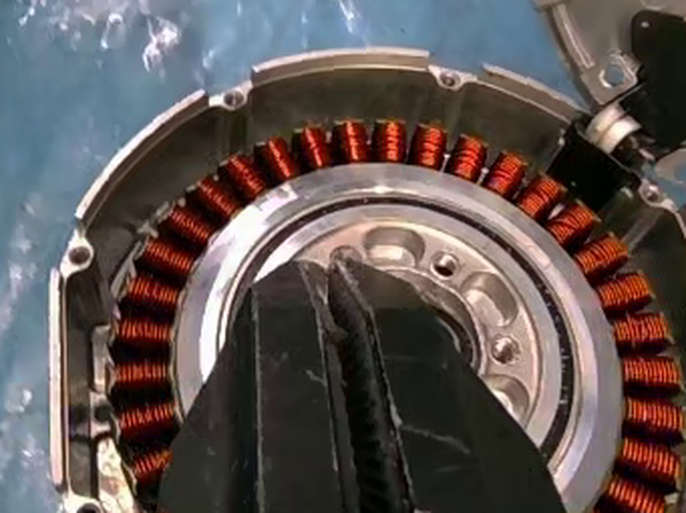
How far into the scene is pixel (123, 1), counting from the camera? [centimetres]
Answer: It's about 16.3 centimetres away.
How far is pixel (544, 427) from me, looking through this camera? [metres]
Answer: Pixel (544, 427) sits about 0.105 metres away.
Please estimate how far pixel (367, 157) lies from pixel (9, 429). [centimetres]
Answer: I get 7.0 centimetres.
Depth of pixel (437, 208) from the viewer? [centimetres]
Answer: The camera is 11.9 centimetres from pixel (437, 208).
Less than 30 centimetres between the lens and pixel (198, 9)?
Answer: yes
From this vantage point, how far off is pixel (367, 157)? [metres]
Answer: Approximately 0.122 metres.
